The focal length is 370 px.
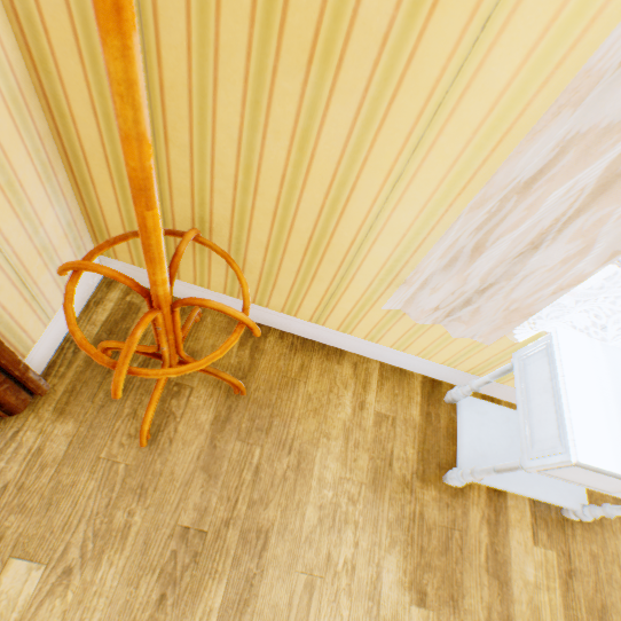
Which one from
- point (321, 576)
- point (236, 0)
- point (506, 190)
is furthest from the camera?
point (321, 576)

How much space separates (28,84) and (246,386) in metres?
1.43

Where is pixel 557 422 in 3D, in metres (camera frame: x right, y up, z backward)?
(0.90, -0.41, -1.31)

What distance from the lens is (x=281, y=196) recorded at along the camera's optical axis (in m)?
1.36

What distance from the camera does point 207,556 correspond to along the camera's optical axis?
1.49 metres

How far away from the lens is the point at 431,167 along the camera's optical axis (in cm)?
115

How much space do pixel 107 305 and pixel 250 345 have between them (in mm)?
777

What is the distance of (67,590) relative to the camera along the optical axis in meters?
1.32

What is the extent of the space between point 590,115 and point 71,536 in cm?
215

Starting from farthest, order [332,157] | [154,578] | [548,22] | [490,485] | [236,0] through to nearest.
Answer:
[490,485] → [154,578] → [332,157] → [236,0] → [548,22]

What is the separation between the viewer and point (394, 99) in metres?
1.02

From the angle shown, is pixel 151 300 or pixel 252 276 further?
pixel 252 276

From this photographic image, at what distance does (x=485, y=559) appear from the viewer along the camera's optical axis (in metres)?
1.77

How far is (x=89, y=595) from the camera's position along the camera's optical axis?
1.33 metres

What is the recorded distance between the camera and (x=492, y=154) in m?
1.08

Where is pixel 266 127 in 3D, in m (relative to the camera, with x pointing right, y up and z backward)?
(-0.14, 0.56, -1.16)

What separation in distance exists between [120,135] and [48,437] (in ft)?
4.74

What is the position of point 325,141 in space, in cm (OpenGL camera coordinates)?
(5, 51, -115)

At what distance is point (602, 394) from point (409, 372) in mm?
989

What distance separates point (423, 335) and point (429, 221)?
2.46 ft

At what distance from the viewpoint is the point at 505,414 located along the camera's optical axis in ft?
6.67

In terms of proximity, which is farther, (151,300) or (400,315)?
(400,315)

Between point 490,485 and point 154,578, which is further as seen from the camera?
point 490,485
